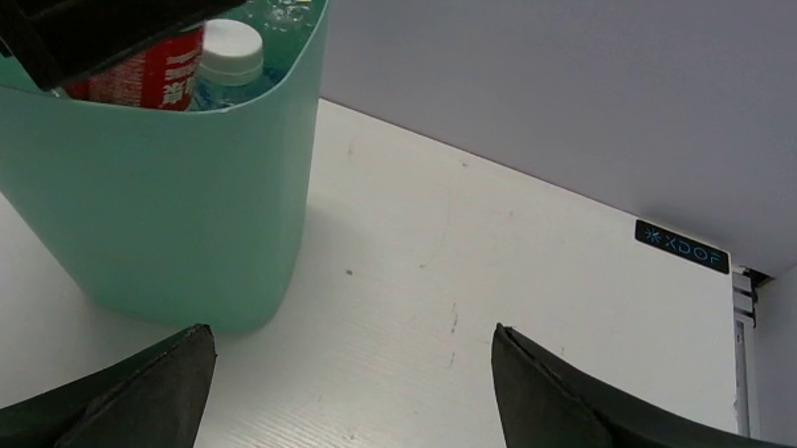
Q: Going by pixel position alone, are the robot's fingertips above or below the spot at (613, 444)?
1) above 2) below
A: 1) above
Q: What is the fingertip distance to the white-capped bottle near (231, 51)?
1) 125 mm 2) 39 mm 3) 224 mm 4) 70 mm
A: 3) 224 mm
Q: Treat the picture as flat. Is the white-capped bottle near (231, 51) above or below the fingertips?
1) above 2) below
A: 1) above
